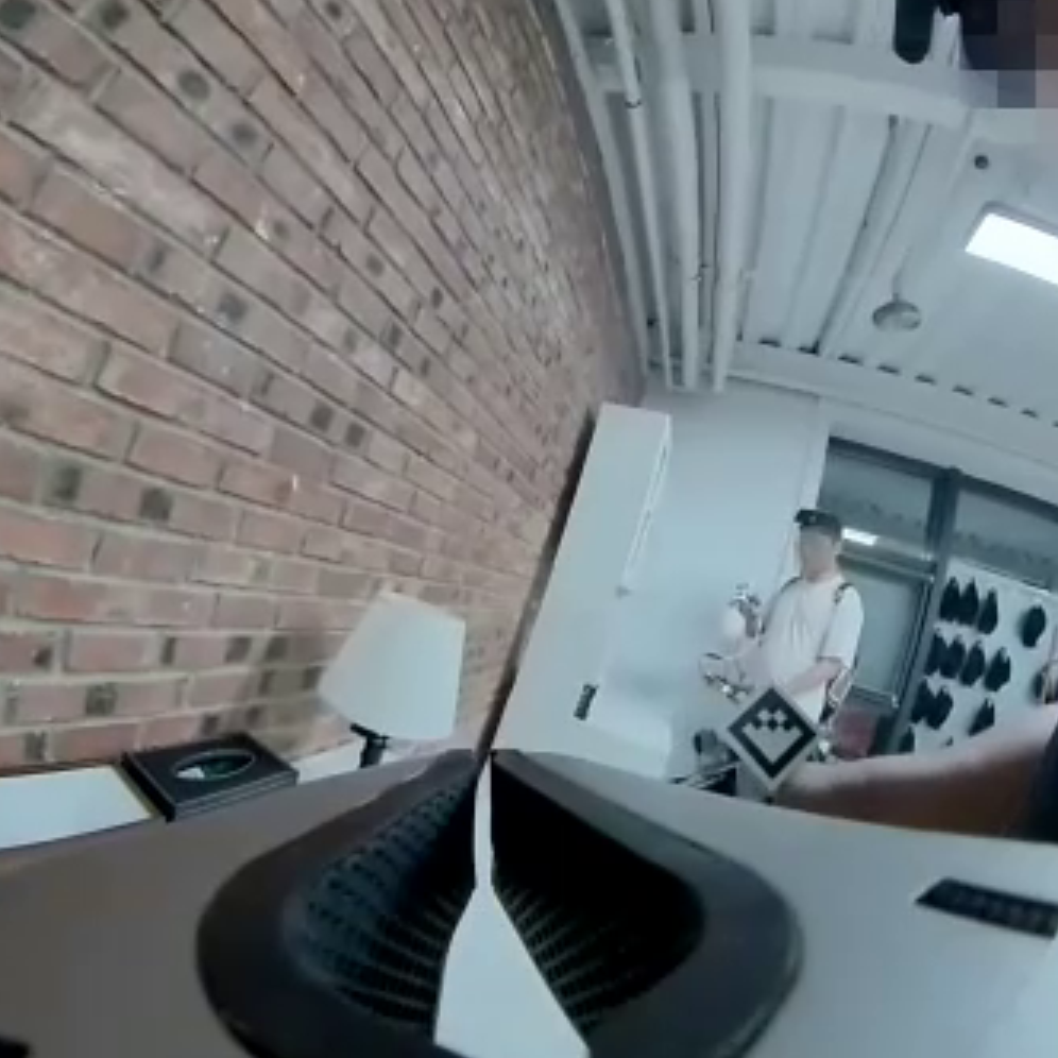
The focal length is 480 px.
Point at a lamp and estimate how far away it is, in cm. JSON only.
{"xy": [393, 680], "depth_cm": 64.1}
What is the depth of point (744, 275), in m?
2.21
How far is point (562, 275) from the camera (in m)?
1.35
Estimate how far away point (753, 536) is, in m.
2.49
